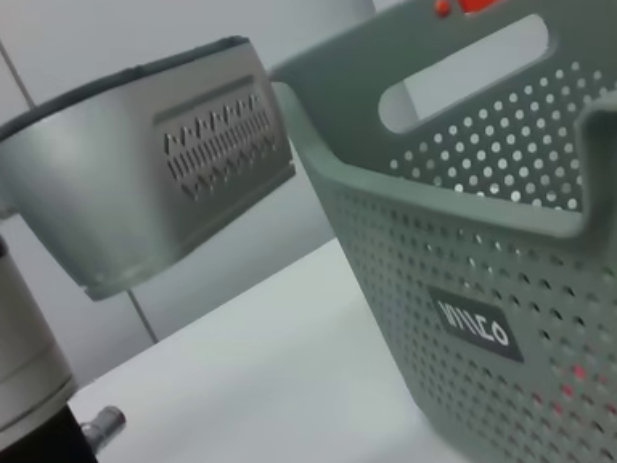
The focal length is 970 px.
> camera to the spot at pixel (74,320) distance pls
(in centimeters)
approximately 80.9 centimeters
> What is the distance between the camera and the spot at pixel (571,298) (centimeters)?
approximately 27.9 centimeters
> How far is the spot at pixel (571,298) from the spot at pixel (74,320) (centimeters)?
approximately 59.6 centimeters
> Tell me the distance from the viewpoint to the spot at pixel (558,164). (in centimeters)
approximately 55.4 centimeters
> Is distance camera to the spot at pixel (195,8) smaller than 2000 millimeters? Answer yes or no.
yes
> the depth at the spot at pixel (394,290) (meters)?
approximately 0.421 meters
